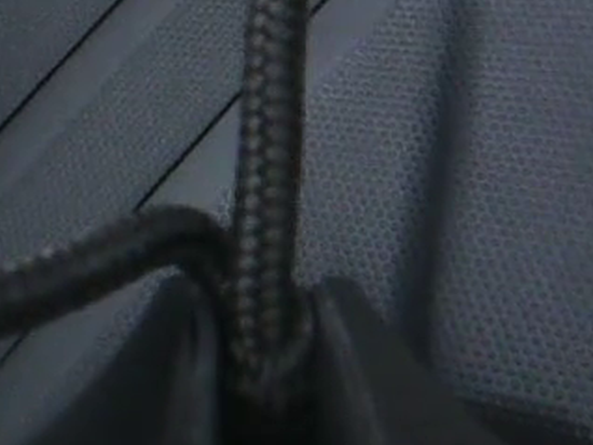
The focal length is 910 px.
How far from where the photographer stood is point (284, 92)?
0.380 ft

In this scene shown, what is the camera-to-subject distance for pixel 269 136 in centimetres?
11.5

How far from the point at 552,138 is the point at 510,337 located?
3.4cm

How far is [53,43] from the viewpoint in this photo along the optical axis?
0.19 metres

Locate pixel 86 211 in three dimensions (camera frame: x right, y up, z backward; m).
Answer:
(-0.041, 0.002, -0.177)

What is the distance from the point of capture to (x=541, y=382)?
0.14 metres

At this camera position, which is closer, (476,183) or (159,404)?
(159,404)

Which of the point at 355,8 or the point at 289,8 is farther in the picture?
the point at 355,8

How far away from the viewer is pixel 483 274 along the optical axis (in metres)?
0.15

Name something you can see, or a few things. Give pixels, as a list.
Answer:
- braided black cord (276, 19)

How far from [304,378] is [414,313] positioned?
0.05 meters

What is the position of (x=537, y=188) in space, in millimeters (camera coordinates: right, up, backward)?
(40, 6, -152)

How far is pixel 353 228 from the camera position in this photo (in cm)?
16.1

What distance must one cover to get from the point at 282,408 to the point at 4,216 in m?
0.10

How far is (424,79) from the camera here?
16.4cm

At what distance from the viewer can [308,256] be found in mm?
162

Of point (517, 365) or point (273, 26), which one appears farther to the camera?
point (517, 365)
